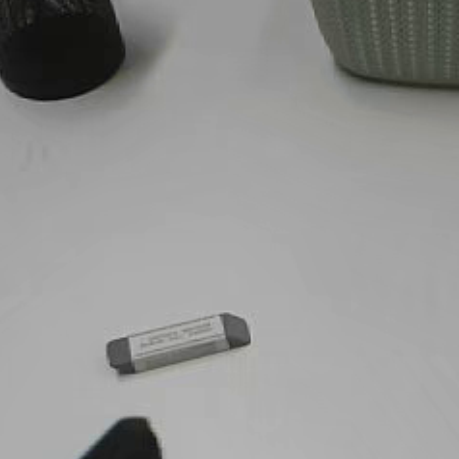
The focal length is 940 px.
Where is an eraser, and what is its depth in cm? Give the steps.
Pixel: (203, 336)
Endpoints: (108, 361), (248, 325)
Size in pixels = sqrt((248 - 108)^2 + (361 - 325)^2) = 145 px
True size: about 6.5 cm
Distance from the camera = focal length * true size / size in pixels = 940 * 6.5 / 145 = 42.1 cm
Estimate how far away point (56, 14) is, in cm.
53.6
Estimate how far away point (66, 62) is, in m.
0.555
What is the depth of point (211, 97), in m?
0.560
